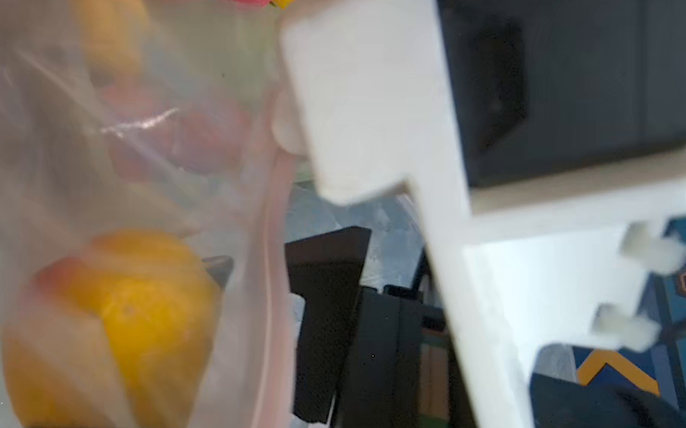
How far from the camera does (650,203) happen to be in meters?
0.079

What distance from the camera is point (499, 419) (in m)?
0.094

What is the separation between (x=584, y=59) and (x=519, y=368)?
0.163ft

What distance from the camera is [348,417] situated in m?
0.103

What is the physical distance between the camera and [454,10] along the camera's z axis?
0.070 m

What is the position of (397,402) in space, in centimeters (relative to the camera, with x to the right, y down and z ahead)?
(1.0, 3.7, 10.9)

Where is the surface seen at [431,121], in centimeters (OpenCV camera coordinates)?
(1.1, -1.1, 7.6)

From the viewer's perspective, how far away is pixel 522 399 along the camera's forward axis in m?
0.098

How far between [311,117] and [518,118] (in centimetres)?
2.6

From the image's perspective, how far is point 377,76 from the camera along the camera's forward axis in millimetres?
75

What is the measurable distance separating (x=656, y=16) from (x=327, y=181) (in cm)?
4.0

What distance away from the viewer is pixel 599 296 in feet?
0.364

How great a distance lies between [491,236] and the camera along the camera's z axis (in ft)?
0.268

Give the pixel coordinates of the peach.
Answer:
(116,337)
